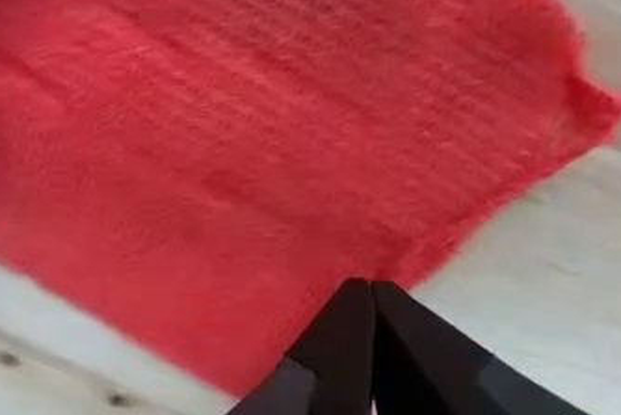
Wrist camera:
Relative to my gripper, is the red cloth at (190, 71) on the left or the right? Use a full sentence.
Relative to the end effector, the red cloth at (190, 71) falls on the left.
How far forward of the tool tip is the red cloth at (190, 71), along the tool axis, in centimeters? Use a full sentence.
Ignoring sideways offset, the red cloth at (190, 71) is ahead of the fingertips along the tool axis by 0.6 centimeters.
